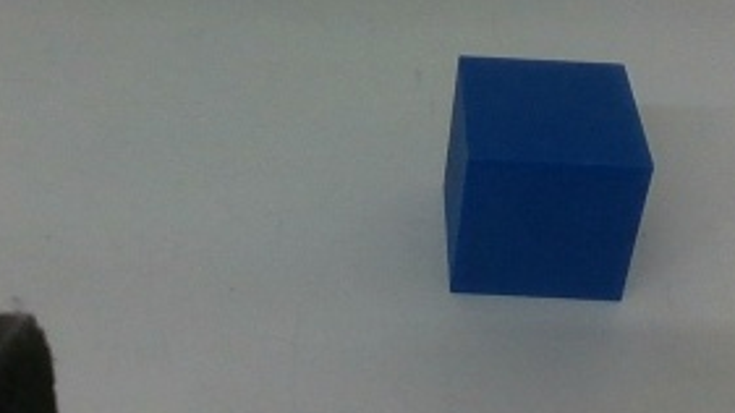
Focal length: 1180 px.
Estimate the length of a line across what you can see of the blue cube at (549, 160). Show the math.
True size ≈ 6.7 cm
Edges: (542, 295), (555, 60)
Size in pixels = √((555 - 542)² + (295 - 60)²) = 235 px
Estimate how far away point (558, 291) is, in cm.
33.1
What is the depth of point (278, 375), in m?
0.305
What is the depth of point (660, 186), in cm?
38.0
